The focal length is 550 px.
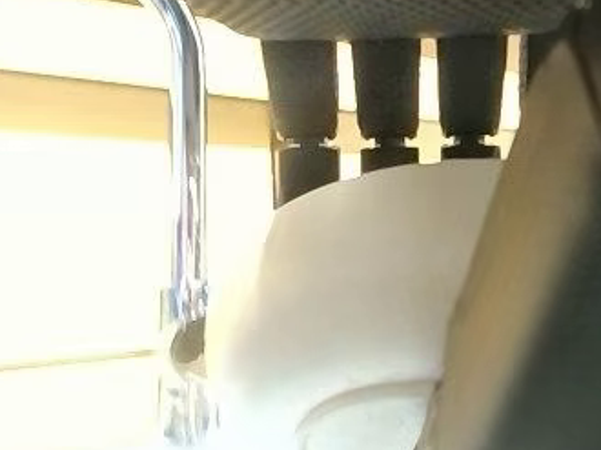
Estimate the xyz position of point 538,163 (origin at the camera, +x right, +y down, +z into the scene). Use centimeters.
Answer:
(2.6, -0.7, 5.8)

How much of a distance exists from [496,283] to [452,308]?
1.9 cm

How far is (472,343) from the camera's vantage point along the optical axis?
0.071 m

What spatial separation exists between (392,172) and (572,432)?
4.9 centimetres

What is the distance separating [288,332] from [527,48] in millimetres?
61

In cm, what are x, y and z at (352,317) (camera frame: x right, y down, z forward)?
(0.9, 1.5, 9.3)

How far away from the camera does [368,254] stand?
9.2 cm

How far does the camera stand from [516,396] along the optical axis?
0.208ft

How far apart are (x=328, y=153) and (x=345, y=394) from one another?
0.194ft

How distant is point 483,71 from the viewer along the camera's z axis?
11.5 cm

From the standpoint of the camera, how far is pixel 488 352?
0.218 ft

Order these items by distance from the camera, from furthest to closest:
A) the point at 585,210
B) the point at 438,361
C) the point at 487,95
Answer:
the point at 487,95
the point at 438,361
the point at 585,210

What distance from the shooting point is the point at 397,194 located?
0.300ft

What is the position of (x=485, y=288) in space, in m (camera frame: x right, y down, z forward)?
(0.023, 0.008, 0.068)

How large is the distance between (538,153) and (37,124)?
529mm

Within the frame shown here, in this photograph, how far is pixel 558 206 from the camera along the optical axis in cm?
5.5

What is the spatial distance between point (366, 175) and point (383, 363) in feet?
0.104

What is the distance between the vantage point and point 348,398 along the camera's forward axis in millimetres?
95

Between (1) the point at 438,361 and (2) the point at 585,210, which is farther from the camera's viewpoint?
(1) the point at 438,361

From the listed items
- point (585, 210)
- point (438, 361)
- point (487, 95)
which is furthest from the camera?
point (487, 95)

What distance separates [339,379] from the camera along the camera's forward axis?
9.5 cm
